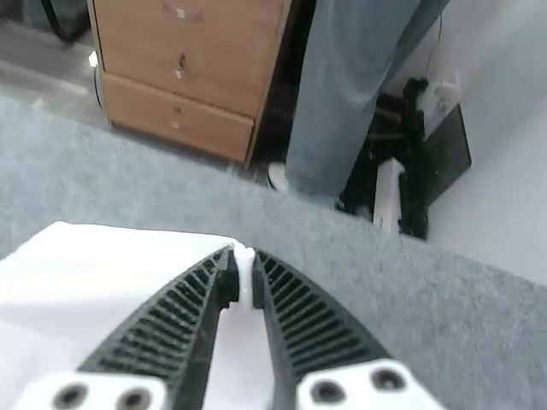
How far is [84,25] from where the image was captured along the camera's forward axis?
1.611m

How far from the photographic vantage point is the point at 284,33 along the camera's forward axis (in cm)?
101.5

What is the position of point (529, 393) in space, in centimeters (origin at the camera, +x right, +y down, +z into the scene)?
(22.9, 16.9, 33.9)

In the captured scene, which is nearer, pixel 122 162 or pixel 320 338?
pixel 320 338

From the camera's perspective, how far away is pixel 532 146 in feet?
2.639

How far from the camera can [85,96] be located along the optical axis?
1.414 metres

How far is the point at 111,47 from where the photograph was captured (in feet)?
3.741

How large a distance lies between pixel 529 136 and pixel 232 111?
79.4 cm

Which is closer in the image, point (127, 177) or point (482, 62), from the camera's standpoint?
point (127, 177)

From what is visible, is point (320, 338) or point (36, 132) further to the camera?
point (36, 132)

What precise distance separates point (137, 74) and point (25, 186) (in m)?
0.936

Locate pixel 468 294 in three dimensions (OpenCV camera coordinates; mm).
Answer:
(196, 91, 383)

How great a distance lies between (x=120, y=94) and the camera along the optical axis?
49.68 inches

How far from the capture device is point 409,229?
1084mm

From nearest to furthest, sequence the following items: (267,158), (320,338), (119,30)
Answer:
(320,338) < (119,30) < (267,158)

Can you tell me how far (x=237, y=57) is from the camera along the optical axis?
3.524 feet

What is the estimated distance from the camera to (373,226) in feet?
1.331

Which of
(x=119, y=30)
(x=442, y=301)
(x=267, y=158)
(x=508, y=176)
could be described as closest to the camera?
(x=442, y=301)

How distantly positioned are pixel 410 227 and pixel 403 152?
1.044 ft

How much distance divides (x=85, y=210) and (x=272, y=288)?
0.966 ft

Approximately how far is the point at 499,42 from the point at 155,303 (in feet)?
4.074

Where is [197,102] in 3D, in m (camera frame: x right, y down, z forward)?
(-0.226, -0.311, 1.223)

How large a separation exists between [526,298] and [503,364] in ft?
0.271
